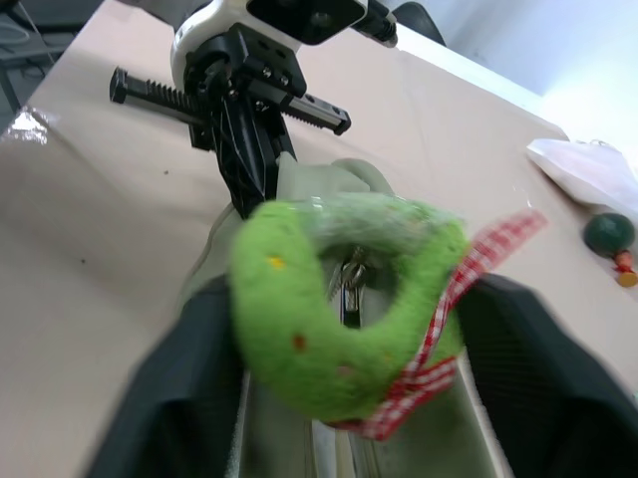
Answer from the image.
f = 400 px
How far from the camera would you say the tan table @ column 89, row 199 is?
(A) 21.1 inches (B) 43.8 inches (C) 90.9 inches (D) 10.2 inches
(D) 10.2 inches
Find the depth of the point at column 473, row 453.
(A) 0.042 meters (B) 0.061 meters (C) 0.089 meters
(C) 0.089 meters
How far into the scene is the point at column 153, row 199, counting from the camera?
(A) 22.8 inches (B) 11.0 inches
(B) 11.0 inches
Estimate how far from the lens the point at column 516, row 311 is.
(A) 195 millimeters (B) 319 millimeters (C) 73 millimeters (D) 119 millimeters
(C) 73 millimeters
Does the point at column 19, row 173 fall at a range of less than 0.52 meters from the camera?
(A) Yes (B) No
(A) Yes
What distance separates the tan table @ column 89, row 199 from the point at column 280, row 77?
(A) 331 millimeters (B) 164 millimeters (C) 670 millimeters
(B) 164 millimeters
